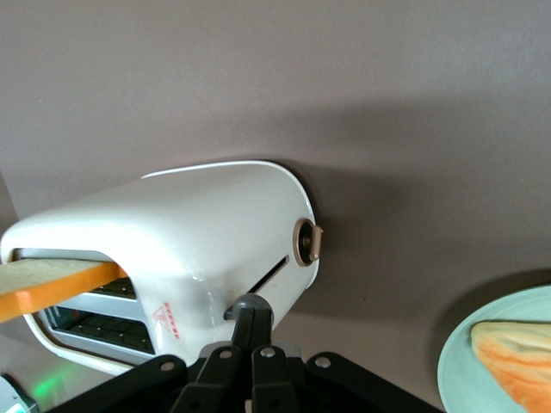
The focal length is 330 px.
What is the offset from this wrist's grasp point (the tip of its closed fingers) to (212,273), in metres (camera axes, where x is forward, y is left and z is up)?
(0.032, 0.028, 0.016)

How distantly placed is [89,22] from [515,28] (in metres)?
0.410

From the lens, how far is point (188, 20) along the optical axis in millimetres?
314

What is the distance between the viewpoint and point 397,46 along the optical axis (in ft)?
0.798

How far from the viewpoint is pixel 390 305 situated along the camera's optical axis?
308 mm

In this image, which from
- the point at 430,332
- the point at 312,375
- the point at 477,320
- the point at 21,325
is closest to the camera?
the point at 312,375

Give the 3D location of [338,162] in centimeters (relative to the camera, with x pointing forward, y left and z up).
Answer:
(28.9, -5.2, 3.9)

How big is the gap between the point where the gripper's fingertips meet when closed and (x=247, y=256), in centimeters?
6.1

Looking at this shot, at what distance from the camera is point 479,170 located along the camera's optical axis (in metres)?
0.243

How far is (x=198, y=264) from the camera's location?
18.4 cm

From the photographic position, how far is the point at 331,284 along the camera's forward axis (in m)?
0.330

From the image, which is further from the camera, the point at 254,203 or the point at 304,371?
the point at 254,203

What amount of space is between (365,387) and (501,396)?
0.892 feet

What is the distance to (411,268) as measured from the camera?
0.288 metres

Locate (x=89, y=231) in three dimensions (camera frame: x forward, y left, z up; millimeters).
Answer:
(209, 120, -16)

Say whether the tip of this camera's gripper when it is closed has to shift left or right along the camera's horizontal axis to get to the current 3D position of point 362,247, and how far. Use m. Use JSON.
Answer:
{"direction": "right", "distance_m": 0.085}

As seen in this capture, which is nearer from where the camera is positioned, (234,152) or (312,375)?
(312,375)

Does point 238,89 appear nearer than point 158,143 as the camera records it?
Yes

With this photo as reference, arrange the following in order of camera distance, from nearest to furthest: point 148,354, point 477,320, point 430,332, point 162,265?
point 162,265 < point 148,354 < point 477,320 < point 430,332

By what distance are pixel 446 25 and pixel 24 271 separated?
12.82 inches

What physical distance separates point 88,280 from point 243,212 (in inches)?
4.19

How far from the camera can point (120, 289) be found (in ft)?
0.744

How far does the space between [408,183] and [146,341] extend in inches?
9.17

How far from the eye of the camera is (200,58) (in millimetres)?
321

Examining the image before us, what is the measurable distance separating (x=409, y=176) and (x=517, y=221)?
0.271 feet

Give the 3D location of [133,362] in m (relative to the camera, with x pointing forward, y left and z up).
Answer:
(0.239, 0.106, -0.113)

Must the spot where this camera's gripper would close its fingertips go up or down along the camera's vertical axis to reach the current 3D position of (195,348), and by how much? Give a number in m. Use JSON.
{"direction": "down", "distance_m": 0.029}
